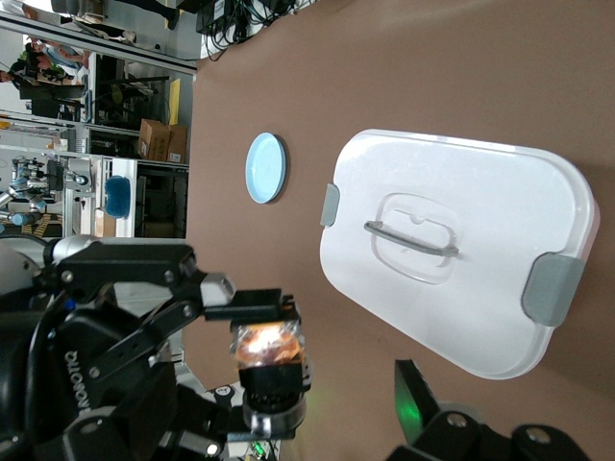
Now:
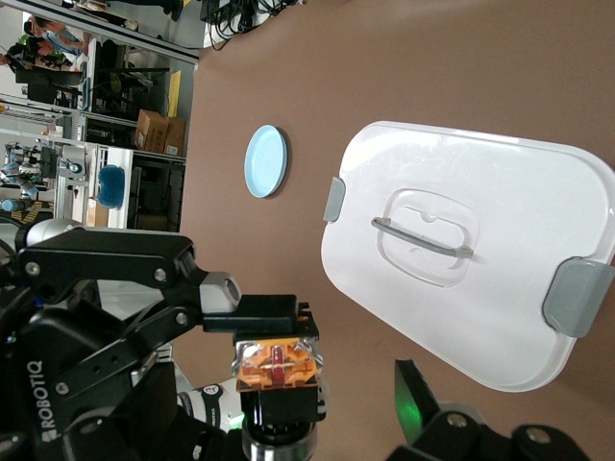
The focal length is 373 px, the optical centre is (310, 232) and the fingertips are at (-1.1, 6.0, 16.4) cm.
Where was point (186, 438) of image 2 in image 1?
[196, 413]
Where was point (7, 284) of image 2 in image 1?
[39, 293]
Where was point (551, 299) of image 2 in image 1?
[528, 292]
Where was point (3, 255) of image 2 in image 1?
[34, 268]
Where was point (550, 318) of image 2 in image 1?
[528, 310]
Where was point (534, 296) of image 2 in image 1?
[514, 290]
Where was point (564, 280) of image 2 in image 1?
[539, 275]
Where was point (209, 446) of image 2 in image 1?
[217, 419]
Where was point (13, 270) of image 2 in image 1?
[45, 280]
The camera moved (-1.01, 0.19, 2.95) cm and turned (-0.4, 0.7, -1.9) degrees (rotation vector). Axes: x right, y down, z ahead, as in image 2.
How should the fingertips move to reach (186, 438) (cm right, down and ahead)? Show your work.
Same point in image 1: (196, 413)
Lens distortion: small
With the camera's turn undone = (196, 413) rotated by (0.4, -0.7, 1.9) degrees = (185, 407)
Disparity in y = 407 - 438 = -31 px
Pixels from centre = 407 - 232 = 175 px
Depth = (focal length * move down - pixels from centre * move ahead) / disparity = (373 * 0.19 - 175 * 2.95) / (-31) = (70.87 - 516.25) / (-31) = -445.38 / (-31) = 14.4 cm
Right of the camera = (x - centre x) * depth / focal length = (186 - 310) * 14.4 / 373 = -4.8 cm
Down from the camera = (y - centre y) * depth / focal length = (438 - 232) * 14.4 / 373 = 8.0 cm
From the fingertips = (right, down, depth) - fingertips = (-4.8, 8.0, 14.4) - (-1.1, 6.0, 16.4) = (-3.7, 2.0, -2.0) cm
Is that point where the fingertips would close? no
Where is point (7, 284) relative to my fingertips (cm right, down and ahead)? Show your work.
Same point in image 1: (39, 293)
Lens distortion: small
With the camera's turn undone = (39, 293) rotated by (0.4, -0.7, 1.9) degrees = (30, 282)
Disparity in x = 30 - 7 = 23 px
Pixels from centre = 30 - 310 = -280 px
Depth = (focal length * move right - pixels from centre * move ahead) / disparity = (373 * (-1.01) - (-280) * 2.95) / 23 = (-376.73 - (-826)) / 23 = 449.27 / 23 = 19.5 cm
Right of the camera ~ -16.0 cm
Down from the camera ~ 2.8 cm
From the fingertips = (right, down, depth) - fingertips = (-16.0, 2.8, 19.5) - (-1.1, 6.0, 16.4) = (-14.9, -3.2, 3.1) cm
Is that point where the fingertips would close? no
